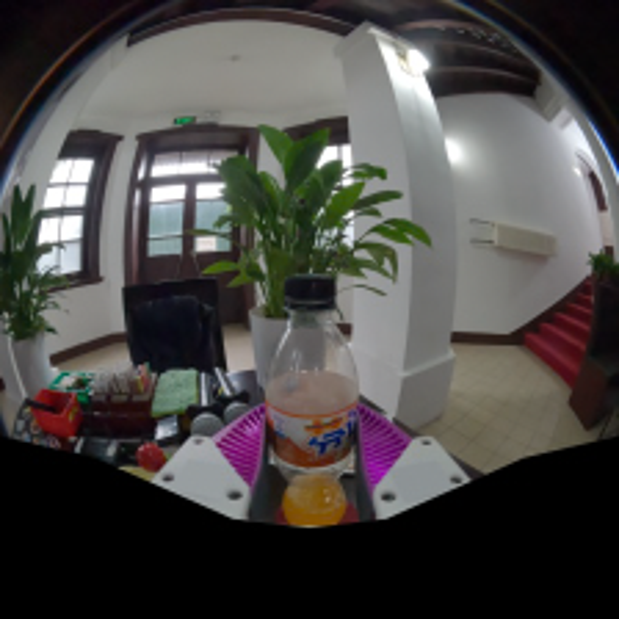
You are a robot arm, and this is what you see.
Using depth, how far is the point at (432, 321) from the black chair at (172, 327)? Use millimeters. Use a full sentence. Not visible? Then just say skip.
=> In the real scene, the point at (432, 321) and the black chair at (172, 327) are separated by 1158 millimeters, point to point.
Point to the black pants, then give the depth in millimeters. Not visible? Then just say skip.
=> skip
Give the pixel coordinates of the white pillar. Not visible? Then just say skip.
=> (410, 194)
